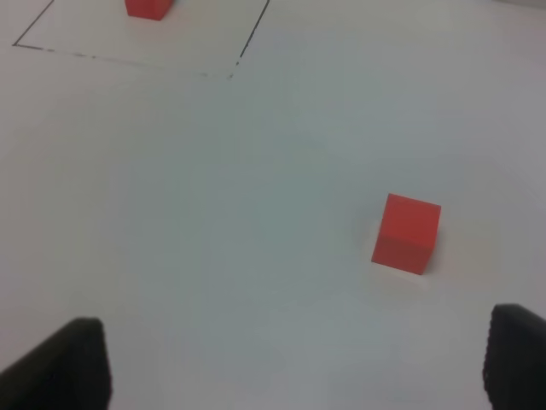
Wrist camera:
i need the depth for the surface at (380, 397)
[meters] 0.352 meters, roughly.
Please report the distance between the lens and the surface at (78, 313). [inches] Close to 15.2 inches.
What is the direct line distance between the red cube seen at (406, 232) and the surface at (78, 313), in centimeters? Just about 24.9 centimeters.
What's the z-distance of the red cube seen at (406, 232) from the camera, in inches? I'd estimate 15.3 inches.
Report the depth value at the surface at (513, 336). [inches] Its depth is about 4.2 inches.
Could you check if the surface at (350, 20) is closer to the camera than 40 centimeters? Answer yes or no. no
